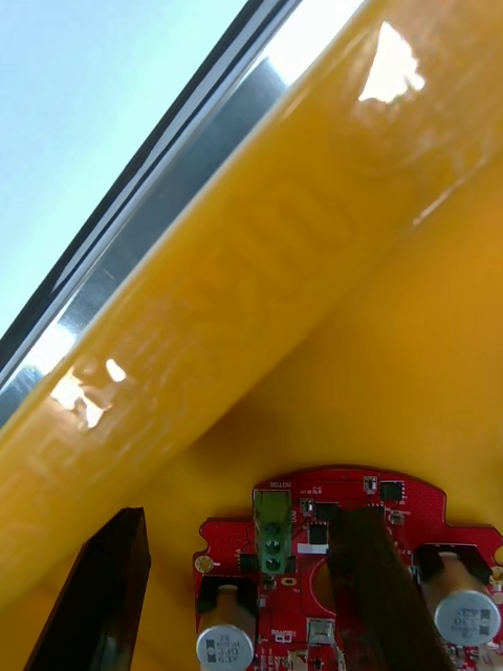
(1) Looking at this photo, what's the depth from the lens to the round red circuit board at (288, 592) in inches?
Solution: Relative to the camera, the round red circuit board at (288, 592) sits at a depth of 5in.
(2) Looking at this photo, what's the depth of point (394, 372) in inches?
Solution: Relative to the camera, point (394, 372) sits at a depth of 4in.
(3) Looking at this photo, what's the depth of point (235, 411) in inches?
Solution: Relative to the camera, point (235, 411) sits at a depth of 5in.
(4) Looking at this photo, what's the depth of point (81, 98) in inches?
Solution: Relative to the camera, point (81, 98) sits at a depth of 4in.
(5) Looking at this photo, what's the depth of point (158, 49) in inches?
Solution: Relative to the camera, point (158, 49) sits at a depth of 4in.
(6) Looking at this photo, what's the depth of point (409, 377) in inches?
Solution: Relative to the camera, point (409, 377) sits at a depth of 4in.
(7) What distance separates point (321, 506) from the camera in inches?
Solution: The distance between the lens and point (321, 506) is 5in.
